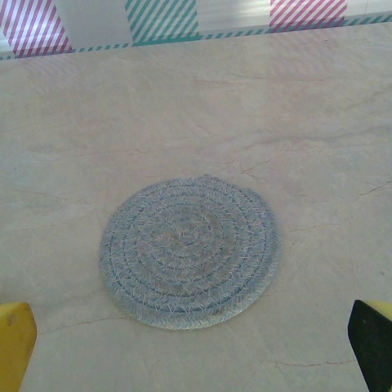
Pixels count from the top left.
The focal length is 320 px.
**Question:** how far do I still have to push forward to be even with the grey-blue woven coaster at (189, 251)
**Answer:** 0.090 m.

